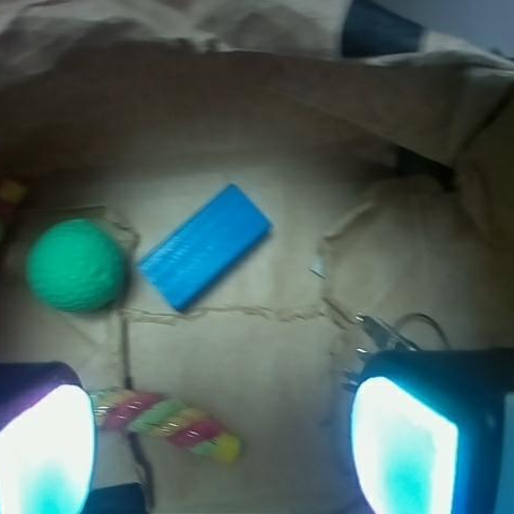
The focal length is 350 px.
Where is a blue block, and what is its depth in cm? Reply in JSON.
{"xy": [203, 246], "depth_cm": 16.9}
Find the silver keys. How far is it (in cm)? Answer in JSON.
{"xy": [388, 334], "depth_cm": 17.4}
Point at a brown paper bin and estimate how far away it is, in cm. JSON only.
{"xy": [206, 75], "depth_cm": 13.9}
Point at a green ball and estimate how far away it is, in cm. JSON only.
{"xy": [77, 265], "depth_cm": 14.3}
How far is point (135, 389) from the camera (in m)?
0.172
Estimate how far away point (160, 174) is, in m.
0.188
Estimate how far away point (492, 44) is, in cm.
20.7
